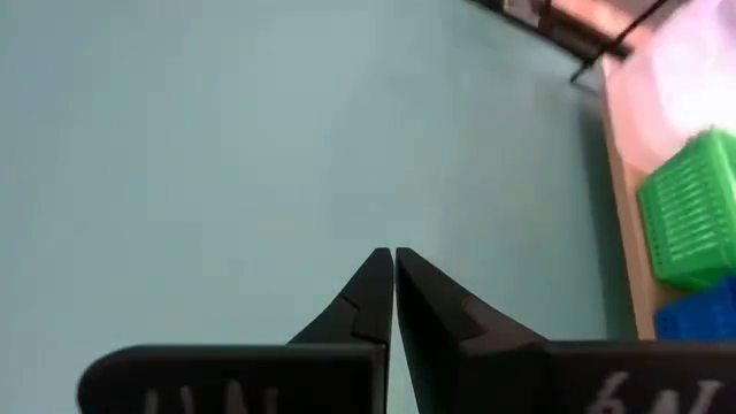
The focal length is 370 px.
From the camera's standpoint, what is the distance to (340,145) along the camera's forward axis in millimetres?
286

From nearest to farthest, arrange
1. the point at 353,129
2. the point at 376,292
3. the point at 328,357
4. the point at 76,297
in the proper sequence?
the point at 328,357
the point at 376,292
the point at 76,297
the point at 353,129

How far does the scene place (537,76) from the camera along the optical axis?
0.414m

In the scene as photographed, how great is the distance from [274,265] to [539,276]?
211 millimetres

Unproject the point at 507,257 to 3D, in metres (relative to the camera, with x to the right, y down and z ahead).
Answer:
(0.111, 0.041, 0.301)

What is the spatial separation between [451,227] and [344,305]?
0.231 meters

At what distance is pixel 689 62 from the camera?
0.301m

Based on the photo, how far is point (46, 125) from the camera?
0.715ft

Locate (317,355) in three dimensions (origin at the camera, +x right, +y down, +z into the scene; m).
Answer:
(-0.005, 0.014, 0.035)

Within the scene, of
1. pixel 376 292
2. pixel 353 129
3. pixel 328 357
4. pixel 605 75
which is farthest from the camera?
pixel 605 75

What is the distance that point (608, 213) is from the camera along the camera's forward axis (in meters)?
0.365

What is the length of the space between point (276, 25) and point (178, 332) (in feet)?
0.805

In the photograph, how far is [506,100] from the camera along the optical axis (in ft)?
1.241

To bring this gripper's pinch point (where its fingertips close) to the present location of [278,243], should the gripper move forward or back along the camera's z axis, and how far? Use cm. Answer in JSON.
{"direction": "forward", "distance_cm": 13.1}

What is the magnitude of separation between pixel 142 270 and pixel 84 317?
0.033 meters

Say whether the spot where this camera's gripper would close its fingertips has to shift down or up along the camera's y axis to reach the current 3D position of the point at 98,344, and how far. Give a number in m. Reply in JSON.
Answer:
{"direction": "down", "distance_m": 0.051}

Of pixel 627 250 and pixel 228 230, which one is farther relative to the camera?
pixel 627 250

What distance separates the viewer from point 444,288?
8.1cm

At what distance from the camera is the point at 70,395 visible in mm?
176

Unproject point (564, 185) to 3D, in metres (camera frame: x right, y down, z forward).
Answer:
(0.186, -0.020, 0.358)

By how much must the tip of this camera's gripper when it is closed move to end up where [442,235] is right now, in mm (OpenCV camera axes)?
(45, 3, 178)

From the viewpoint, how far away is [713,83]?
0.913ft

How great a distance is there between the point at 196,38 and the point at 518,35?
348 millimetres

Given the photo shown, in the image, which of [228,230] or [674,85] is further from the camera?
[674,85]

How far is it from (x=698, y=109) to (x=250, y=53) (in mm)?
351

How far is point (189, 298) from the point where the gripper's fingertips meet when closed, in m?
0.154
